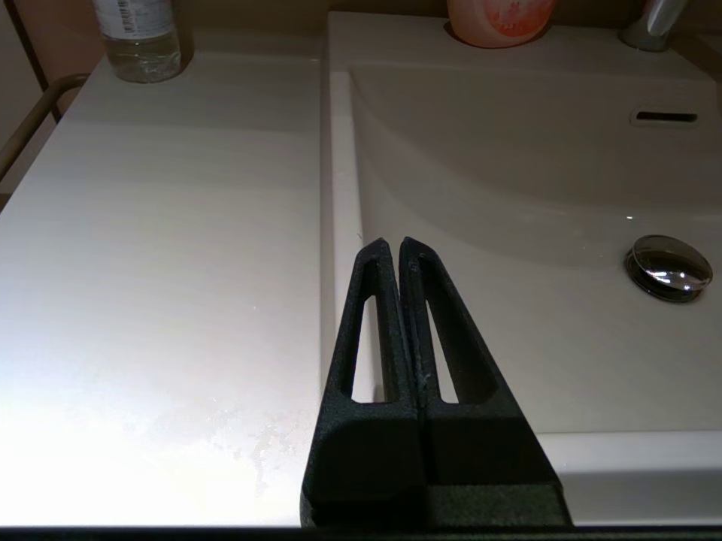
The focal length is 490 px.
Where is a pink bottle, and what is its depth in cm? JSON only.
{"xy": [495, 23], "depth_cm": 41.8}
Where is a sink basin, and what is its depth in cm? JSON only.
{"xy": [542, 151], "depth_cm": 45.4}
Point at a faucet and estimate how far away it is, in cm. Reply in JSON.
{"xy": [646, 32], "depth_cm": 45.5}
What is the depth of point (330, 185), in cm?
29.3
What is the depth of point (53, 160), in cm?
37.4
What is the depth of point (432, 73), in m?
0.412
